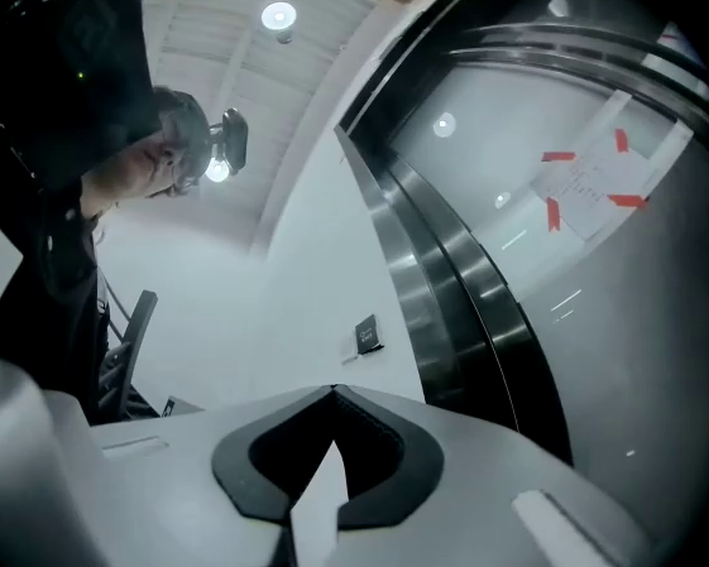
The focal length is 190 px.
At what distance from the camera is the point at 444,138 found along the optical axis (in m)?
0.72

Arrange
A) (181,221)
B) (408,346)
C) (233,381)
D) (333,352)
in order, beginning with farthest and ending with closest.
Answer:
(181,221) > (233,381) > (333,352) > (408,346)

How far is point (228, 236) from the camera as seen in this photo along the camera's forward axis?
392.2 centimetres

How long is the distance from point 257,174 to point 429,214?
185.75 inches

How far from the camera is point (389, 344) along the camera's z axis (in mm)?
456

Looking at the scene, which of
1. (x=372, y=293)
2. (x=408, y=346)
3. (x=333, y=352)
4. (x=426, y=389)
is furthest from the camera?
(x=333, y=352)

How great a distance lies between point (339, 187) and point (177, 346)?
3.20 metres

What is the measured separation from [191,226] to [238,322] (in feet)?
9.22

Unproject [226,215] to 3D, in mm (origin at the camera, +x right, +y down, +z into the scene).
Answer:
(-3303, -1843, 4273)

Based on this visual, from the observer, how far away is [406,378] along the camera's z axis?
38.4cm

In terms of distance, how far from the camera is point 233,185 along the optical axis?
155.32 inches

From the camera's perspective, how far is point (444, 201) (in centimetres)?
64.5

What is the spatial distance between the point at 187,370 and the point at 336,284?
2948 mm

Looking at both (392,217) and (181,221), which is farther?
(181,221)

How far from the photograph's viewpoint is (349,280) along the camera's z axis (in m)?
0.71

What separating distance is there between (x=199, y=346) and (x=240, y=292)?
1.26 m

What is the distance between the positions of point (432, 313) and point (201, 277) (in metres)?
4.09

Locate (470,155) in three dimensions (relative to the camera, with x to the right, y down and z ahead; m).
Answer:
(0.437, -0.476, 0.593)

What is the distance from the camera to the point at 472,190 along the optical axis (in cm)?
56.8

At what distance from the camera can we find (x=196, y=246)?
10.942 ft

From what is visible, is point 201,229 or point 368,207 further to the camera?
point 201,229

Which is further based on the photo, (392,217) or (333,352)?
(333,352)

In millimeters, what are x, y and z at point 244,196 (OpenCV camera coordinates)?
(-2761, -2275, 4228)
